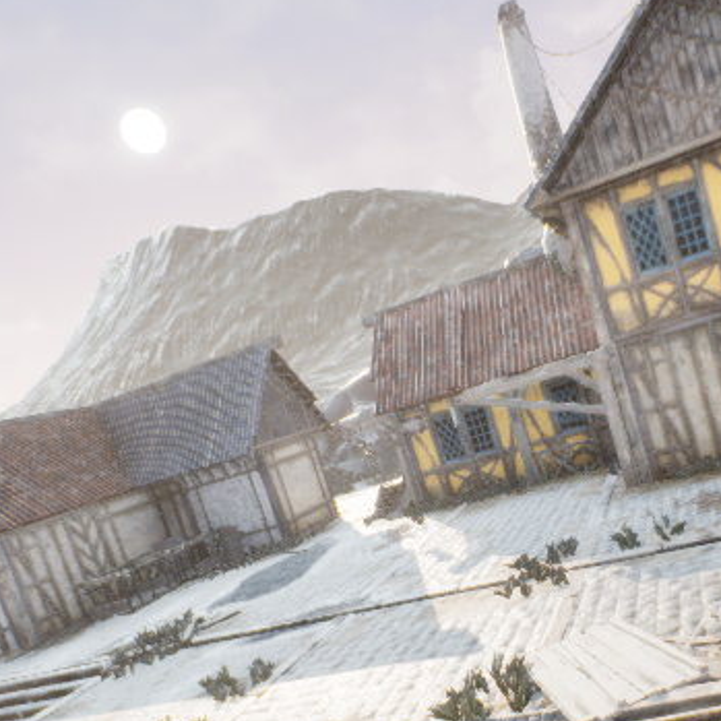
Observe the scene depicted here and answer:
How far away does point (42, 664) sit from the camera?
1494 cm

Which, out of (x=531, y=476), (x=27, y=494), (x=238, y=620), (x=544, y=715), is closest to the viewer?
(x=544, y=715)

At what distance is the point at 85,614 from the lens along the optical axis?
17.7 meters

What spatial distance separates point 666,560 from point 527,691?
350 centimetres

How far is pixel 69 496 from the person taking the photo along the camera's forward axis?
19314 mm

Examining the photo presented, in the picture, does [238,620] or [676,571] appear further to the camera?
[238,620]

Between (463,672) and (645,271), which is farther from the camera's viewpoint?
(645,271)

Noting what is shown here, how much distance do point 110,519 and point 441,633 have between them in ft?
46.3

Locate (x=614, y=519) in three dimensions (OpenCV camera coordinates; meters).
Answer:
(4.50, 2.82, 10.88)

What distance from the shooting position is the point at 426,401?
17.8 meters

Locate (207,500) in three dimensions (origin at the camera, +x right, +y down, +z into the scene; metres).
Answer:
(-4.51, 4.42, 20.94)

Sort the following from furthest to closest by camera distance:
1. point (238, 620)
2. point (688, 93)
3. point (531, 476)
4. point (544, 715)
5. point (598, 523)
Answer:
point (531, 476)
point (238, 620)
point (688, 93)
point (598, 523)
point (544, 715)

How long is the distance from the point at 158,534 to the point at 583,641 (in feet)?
56.5

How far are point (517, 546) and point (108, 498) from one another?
43.3 ft

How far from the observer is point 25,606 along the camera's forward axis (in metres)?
17.1

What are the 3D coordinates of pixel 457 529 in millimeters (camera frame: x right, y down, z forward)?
(2200, 3820, 14293)

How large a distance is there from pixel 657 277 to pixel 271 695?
9.93 metres

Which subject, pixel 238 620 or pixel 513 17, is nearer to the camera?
pixel 238 620

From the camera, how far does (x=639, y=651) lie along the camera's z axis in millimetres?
5618

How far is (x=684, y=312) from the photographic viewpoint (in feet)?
39.8

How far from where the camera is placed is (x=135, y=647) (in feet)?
43.1

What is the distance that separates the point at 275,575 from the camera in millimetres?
16042

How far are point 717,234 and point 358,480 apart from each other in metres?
22.9
